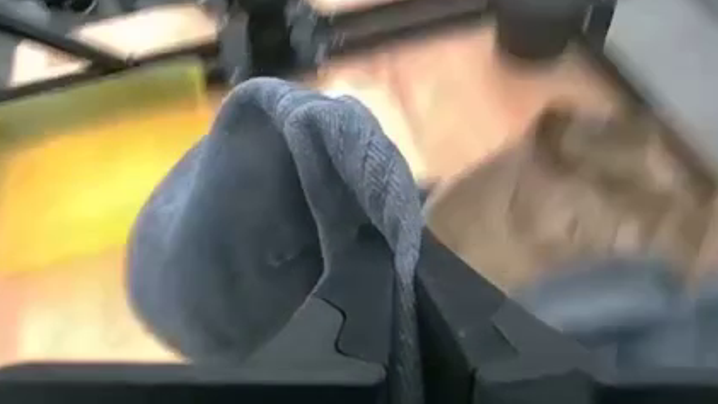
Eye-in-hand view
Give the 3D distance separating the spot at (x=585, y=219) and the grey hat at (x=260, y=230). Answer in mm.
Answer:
approximately 433 mm
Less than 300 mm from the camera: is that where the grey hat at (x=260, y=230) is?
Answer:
yes
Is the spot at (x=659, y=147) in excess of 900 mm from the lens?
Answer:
no
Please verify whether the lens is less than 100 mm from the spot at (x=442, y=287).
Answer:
yes
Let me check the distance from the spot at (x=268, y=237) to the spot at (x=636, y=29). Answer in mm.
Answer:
approximately 2091 mm
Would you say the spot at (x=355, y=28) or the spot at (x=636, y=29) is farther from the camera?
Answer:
the spot at (x=636, y=29)
